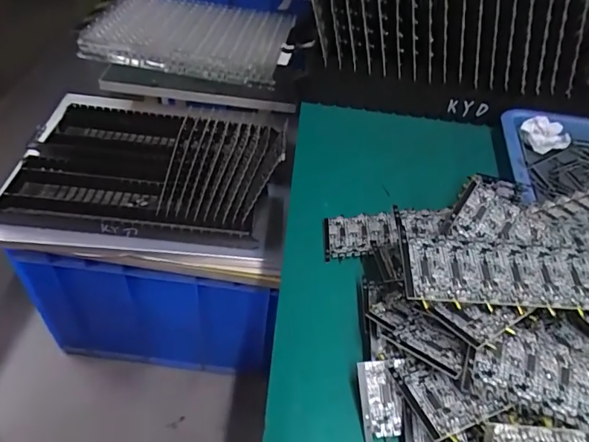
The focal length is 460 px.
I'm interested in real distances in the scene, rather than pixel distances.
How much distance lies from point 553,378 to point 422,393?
61mm

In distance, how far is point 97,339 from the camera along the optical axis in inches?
38.32

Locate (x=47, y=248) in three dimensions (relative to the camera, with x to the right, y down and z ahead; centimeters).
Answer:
(-39.3, 4.4, 72.7)

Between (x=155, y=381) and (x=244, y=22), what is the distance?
936mm

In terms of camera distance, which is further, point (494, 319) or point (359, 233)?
point (359, 233)

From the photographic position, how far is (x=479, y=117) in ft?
1.508

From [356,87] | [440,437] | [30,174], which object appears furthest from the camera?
[30,174]

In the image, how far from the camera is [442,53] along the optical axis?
46.0 centimetres

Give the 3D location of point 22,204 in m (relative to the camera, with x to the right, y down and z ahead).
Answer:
(-0.435, -0.027, 0.732)

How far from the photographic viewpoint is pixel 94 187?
31.72 inches

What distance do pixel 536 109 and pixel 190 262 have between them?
0.528m

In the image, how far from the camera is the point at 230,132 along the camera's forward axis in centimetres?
67.4

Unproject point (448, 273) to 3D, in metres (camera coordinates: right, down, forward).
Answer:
(0.077, 0.026, 0.229)

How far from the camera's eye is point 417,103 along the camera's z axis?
1.569 ft

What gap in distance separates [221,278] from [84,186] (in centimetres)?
30.0

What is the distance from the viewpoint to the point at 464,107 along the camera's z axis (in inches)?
17.90

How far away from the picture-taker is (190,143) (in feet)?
2.288

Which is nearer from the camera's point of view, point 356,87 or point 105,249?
point 356,87

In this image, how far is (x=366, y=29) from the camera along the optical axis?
0.471 metres

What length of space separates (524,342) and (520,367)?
0.014 m

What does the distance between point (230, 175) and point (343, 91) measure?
0.913 ft

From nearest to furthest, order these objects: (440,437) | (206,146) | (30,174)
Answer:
1. (440,437)
2. (206,146)
3. (30,174)

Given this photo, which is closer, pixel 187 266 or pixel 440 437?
pixel 440 437
